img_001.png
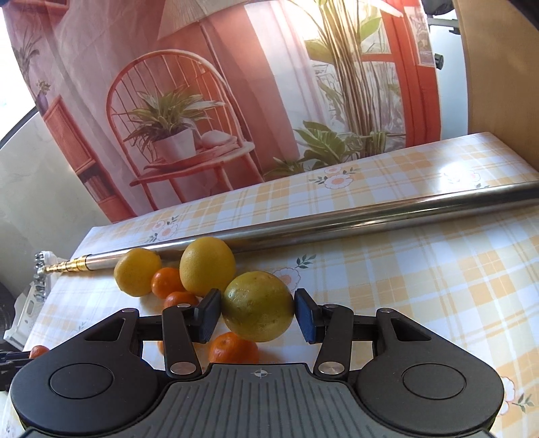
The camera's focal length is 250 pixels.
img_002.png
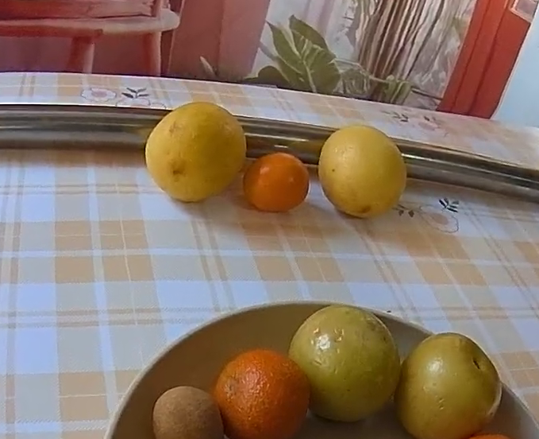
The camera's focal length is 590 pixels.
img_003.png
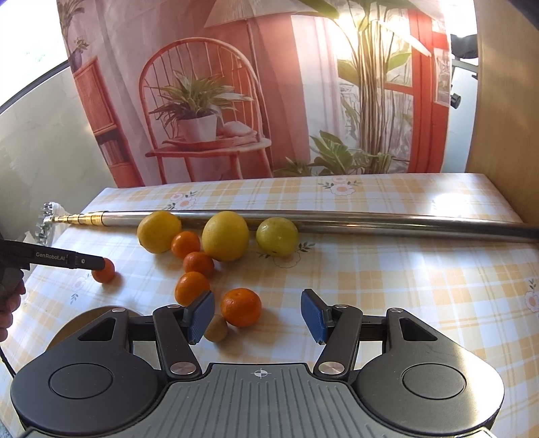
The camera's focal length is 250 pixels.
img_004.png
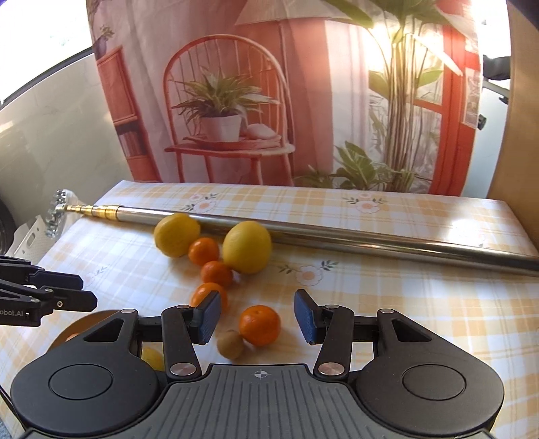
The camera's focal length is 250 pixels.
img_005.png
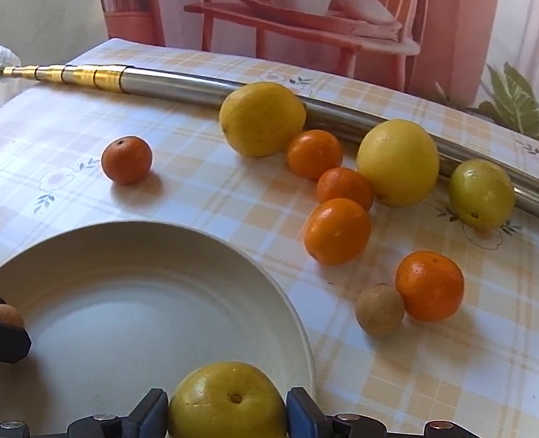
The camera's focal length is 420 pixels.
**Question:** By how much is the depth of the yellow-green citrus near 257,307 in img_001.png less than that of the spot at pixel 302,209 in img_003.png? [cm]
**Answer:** 23.3 cm.

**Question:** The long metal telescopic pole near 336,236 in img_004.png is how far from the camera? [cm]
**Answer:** 28.3 cm.

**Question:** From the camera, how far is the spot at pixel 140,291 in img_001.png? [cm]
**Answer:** 26.8 cm.

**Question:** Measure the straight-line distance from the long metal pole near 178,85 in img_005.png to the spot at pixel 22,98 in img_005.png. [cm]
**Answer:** 22.0 cm.

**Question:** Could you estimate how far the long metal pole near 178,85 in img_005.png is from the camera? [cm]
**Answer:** 37.7 cm.

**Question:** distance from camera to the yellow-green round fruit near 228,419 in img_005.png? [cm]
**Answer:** 11.5 cm.

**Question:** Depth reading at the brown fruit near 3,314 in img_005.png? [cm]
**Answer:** 17.4 cm.

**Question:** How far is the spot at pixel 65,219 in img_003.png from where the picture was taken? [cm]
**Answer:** 46.9 cm.

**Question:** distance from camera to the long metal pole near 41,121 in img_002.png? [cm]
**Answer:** 34.8 cm.

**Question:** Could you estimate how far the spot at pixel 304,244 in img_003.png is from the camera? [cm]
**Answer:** 30.1 cm.

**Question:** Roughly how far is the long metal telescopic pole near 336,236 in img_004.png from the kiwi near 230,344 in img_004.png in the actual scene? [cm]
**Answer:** 16.9 cm.

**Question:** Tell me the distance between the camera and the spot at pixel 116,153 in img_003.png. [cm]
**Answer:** 85.0 cm.

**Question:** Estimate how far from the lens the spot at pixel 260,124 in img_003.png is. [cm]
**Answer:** 65.6 cm.

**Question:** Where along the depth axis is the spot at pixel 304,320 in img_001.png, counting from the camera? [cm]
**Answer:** 10.8 cm.

